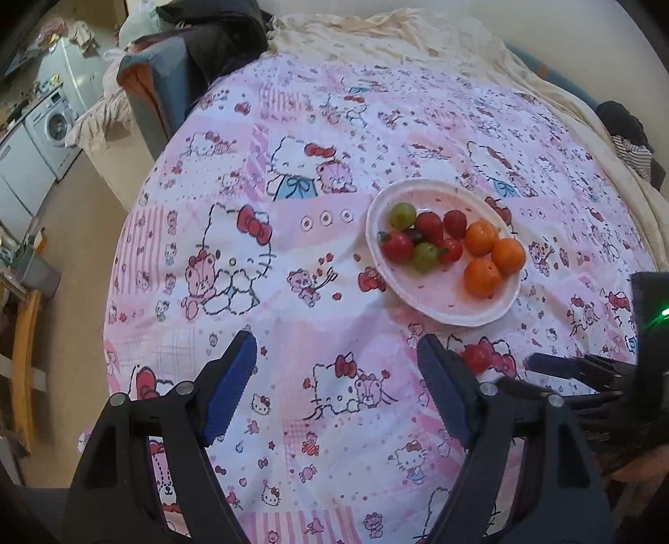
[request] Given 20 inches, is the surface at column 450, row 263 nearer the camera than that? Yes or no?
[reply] Yes.
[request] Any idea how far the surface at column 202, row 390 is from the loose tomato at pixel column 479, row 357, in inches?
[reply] Around 9.1 inches.
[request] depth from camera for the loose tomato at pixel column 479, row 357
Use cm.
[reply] Around 20.7 centimeters.
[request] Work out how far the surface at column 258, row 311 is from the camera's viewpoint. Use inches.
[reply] Around 8.5 inches.
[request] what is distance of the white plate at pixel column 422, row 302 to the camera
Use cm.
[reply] Around 24.6 centimeters.
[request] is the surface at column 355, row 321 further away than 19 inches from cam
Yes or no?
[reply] No.
